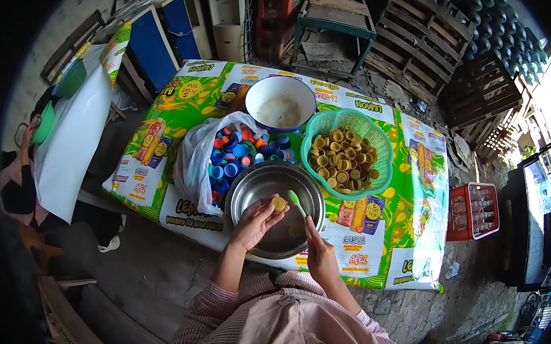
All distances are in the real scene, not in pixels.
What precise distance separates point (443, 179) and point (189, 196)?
89.1cm

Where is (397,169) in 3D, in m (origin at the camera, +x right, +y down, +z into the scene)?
(0.408, -0.013, 0.547)

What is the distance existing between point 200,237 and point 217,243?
0.163 ft

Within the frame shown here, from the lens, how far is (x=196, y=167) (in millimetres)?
444

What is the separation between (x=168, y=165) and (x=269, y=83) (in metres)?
0.42

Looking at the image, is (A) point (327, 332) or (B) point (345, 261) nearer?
(A) point (327, 332)

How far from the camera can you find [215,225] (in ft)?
1.59

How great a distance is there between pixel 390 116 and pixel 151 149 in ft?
2.90

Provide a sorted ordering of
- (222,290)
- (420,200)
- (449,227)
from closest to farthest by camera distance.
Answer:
(222,290) < (420,200) < (449,227)

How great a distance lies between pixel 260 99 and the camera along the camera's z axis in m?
0.59

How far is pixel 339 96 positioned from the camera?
637 millimetres

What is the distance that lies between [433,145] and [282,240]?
70.6cm

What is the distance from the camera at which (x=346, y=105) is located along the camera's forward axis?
62.0 cm

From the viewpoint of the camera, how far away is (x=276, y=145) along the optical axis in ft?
1.81

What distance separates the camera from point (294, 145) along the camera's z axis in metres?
0.56

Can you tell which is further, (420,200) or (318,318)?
(420,200)

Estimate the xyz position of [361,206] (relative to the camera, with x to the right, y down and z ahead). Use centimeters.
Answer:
(24.8, 9.7, 50.5)

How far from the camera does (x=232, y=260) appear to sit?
0.32 metres

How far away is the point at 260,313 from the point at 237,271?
0.451 ft

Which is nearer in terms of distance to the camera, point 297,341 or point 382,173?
point 297,341

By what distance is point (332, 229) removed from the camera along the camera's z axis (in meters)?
0.49

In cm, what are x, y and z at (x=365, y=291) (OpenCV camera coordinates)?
(63.9, 86.4, 106.7)

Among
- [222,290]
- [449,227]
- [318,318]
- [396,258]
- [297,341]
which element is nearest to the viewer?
[297,341]
